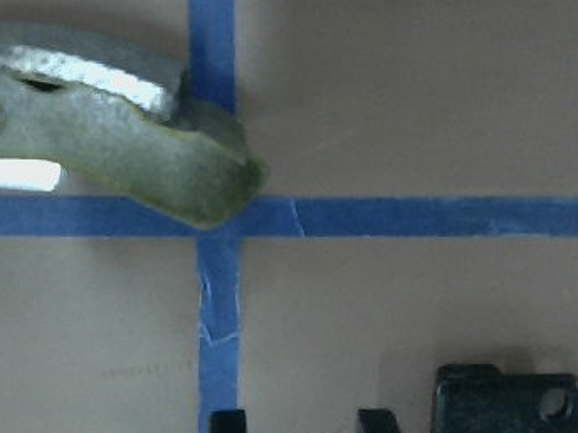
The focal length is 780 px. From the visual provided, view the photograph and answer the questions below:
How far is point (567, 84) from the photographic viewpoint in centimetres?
17.8

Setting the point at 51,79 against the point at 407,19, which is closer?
the point at 51,79

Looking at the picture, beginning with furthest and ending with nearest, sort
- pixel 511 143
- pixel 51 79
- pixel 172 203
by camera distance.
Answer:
pixel 511 143
pixel 172 203
pixel 51 79

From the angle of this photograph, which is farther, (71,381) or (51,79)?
(71,381)

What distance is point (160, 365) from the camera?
0.195m

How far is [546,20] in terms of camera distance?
0.173 metres

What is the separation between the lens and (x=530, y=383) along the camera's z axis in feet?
0.636

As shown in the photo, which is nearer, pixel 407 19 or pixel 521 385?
pixel 407 19

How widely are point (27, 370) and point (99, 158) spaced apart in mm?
68

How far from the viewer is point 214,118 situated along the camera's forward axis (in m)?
0.158

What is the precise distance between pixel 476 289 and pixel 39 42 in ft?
0.384

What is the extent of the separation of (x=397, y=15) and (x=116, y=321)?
0.098 meters

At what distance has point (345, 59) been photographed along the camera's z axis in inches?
6.79

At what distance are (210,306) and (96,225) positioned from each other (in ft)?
0.111

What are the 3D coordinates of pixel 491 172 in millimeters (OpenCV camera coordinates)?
(47, -10, 184)

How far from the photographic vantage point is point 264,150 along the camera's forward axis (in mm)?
178

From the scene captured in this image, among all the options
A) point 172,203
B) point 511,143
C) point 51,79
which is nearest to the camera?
point 51,79

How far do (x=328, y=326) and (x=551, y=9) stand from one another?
90mm

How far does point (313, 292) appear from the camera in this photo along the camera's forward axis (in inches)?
7.52

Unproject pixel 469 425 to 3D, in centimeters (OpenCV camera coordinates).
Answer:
(4.4, 5.1, 19.5)

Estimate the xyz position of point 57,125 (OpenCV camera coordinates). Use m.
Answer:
(-0.046, -0.018, 0.152)

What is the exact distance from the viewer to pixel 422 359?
0.200 meters

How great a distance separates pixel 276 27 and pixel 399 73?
0.029m
